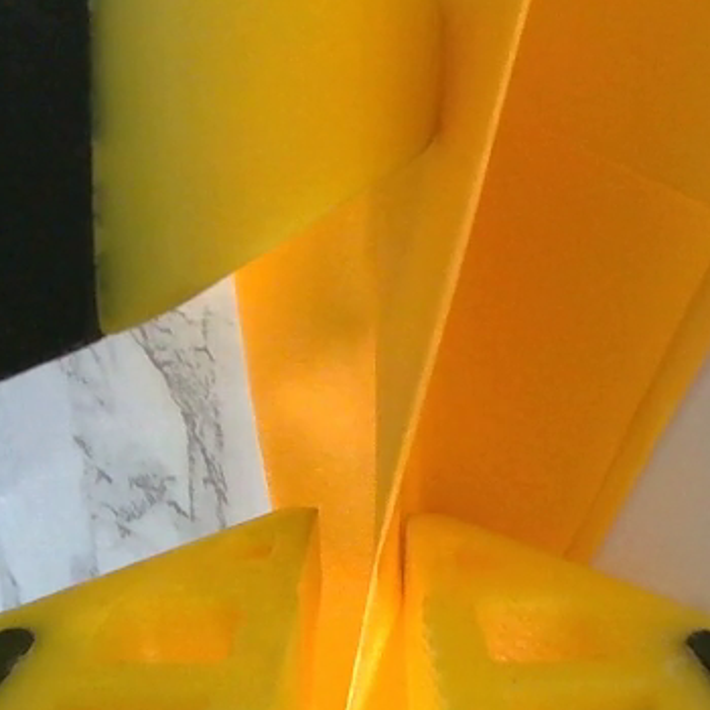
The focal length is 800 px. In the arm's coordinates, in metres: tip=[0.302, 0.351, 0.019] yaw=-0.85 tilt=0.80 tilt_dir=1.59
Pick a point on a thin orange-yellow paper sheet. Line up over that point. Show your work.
Thin orange-yellow paper sheet: at (479, 343)
Going straight down, the gripper lands at: (386, 543)
Error right in the image: about 0.013 m
Error up in the image: about 0.025 m
Image right, in the arm's axes = (cos(yaw), sin(yaw)) = (cos(-0.85), sin(-0.85)) = (0.660, -0.751)
Image up, in the arm's axes = (-sin(yaw), cos(yaw)) = (0.751, 0.660)
Move = error right * image right + error up * image up = 0.013 * (0.660, -0.751) + 0.025 * (0.751, 0.660) = (0.027, 0.007) m
Target = tip + move = (0.302, 0.351) + (0.027, 0.007) = (0.329, 0.358) m
Length of the move = sqrt(0.027^2 + 0.007^2) = 0.028 m
Already lined up (within 0.02 m)? 0.028 >= 0.02, so no
